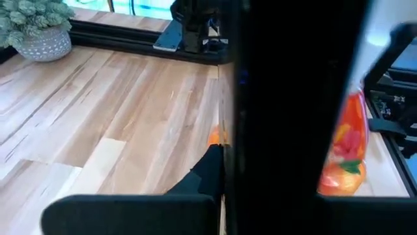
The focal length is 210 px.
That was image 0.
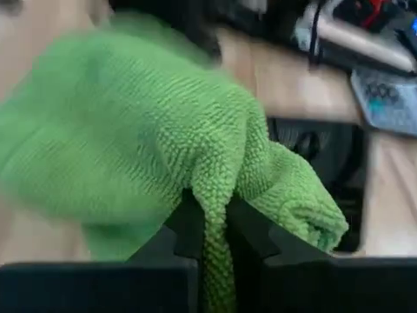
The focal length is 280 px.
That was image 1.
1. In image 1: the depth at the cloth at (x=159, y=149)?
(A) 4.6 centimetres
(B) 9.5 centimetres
(B) 9.5 centimetres
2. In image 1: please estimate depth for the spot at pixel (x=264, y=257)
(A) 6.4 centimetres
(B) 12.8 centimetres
(A) 6.4 centimetres
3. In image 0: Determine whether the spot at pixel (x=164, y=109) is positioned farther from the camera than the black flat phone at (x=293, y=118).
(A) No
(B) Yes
(B) Yes
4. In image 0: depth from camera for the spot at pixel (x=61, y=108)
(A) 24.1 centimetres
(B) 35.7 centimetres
(B) 35.7 centimetres
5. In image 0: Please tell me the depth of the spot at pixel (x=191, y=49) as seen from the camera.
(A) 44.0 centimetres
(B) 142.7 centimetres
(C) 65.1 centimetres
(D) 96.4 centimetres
(A) 44.0 centimetres
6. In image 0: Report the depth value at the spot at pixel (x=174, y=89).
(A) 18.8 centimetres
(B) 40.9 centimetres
(B) 40.9 centimetres
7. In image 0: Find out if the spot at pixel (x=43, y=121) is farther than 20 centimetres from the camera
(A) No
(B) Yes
(B) Yes
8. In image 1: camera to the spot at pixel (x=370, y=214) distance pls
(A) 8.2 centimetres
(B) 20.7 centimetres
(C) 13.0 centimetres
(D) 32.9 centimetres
(D) 32.9 centimetres
